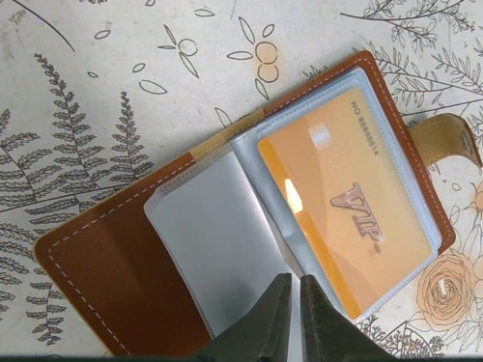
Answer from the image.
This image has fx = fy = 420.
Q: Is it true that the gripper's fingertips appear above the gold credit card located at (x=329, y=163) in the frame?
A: No.
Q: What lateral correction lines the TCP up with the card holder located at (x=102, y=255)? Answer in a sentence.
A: For the fingers to line up with the card holder located at (x=102, y=255), the hand should shift 6.1 centimeters left.
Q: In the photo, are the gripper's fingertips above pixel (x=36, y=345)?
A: Yes.
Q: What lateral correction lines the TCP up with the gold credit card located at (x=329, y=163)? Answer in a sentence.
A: For the fingers to line up with the gold credit card located at (x=329, y=163), the hand should shift 1.3 centimeters right.
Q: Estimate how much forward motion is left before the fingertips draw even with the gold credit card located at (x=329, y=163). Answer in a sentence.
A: Moving straight along its axis, the tool tip reaches the level of the gold credit card located at (x=329, y=163) after 4.9 centimeters.
